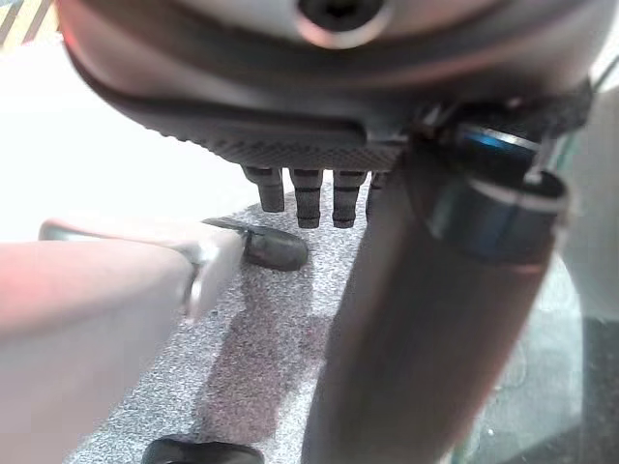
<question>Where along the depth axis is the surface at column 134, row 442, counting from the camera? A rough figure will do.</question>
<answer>In camera coordinates, the surface at column 134, row 442 has a depth of 47 centimeters.</answer>
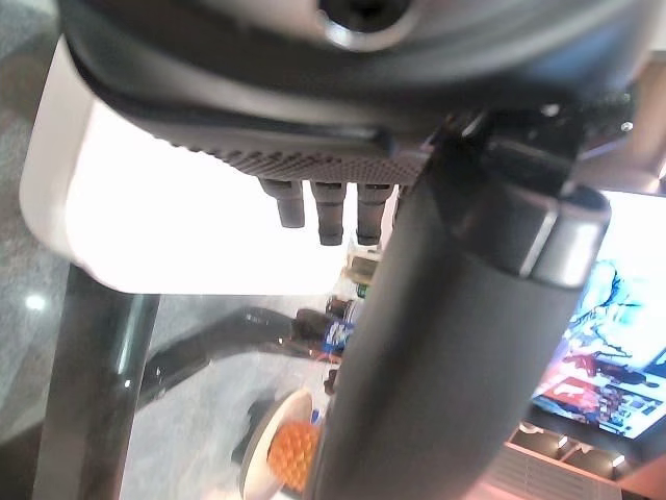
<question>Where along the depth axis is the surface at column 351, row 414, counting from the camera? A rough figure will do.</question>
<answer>In camera coordinates, the surface at column 351, row 414 has a depth of 7 centimeters.</answer>
